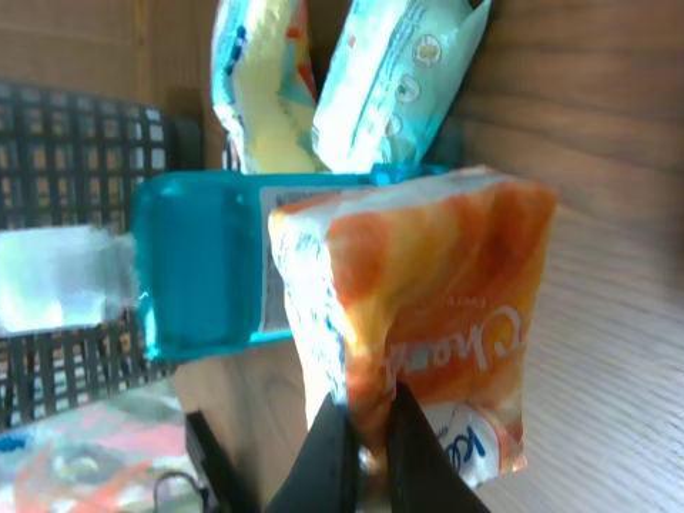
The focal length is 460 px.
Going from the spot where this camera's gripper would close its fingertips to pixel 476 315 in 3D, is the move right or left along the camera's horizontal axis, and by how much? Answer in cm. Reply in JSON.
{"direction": "right", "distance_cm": 2.8}

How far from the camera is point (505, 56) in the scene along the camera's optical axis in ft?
0.599

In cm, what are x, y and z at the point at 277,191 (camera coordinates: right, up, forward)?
(-2.3, 2.3, 16.8)

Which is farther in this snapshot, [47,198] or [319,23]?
[47,198]

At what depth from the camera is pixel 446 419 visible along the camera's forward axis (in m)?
0.103

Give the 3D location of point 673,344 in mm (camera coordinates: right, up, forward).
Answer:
(103, -27, 139)

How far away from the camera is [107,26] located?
2.661 feet

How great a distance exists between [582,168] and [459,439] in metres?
0.108

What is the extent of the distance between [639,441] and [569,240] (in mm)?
71

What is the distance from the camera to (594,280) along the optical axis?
159 millimetres

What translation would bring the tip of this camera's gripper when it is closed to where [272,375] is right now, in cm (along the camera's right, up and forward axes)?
(-6.4, -7.3, 32.5)

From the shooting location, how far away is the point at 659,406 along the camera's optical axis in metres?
0.145

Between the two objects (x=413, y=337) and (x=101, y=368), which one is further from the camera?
(x=101, y=368)

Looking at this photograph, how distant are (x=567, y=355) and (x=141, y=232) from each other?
0.158 meters

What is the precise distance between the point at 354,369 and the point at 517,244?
0.156 feet

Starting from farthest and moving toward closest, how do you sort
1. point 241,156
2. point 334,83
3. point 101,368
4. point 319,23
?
point 101,368 > point 319,23 > point 241,156 > point 334,83

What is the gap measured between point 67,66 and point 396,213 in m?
0.916

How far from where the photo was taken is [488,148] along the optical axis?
0.194 metres

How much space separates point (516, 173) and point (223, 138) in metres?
0.366

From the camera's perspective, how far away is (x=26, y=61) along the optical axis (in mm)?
768

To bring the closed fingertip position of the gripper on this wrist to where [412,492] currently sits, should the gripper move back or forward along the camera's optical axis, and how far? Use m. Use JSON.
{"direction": "back", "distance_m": 0.036}

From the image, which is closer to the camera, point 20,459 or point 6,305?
point 6,305

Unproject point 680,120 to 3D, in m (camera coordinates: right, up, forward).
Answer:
(0.100, 0.040, 0.133)

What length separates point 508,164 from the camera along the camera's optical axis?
18.6 centimetres

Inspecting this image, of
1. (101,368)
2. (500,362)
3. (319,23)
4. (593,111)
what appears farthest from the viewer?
(101,368)

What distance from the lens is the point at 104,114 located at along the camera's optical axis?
18.99 inches

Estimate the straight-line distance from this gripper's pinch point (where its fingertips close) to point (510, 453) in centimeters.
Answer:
4.3
